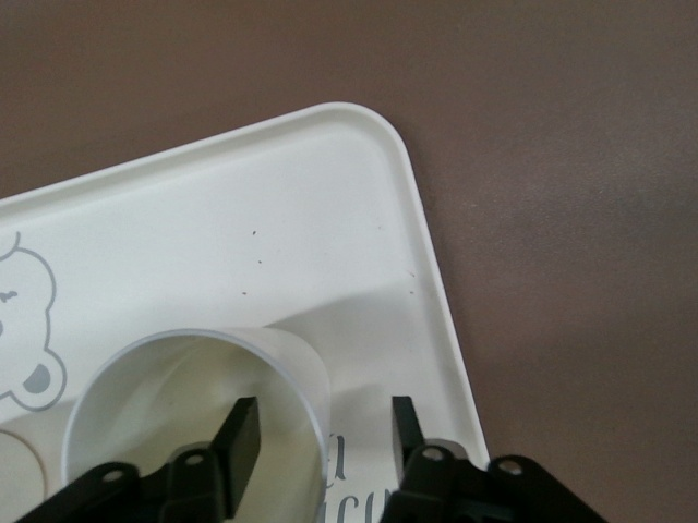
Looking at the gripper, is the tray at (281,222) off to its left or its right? left
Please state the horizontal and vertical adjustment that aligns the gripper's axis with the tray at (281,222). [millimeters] 22 to the left, then 74 up
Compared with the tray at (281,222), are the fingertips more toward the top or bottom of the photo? bottom
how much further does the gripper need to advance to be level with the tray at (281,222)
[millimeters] 47
